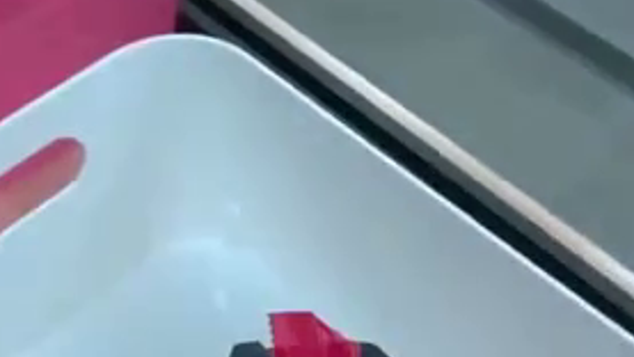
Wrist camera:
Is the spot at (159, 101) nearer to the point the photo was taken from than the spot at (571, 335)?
No.
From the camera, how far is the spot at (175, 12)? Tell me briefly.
Roughly 0.271m from the viewpoint.
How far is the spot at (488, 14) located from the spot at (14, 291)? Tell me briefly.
Roughly 1.602m in a straight line.
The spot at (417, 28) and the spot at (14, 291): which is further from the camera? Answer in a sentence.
It's the spot at (417, 28).
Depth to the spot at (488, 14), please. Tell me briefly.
Depth: 1.693m.
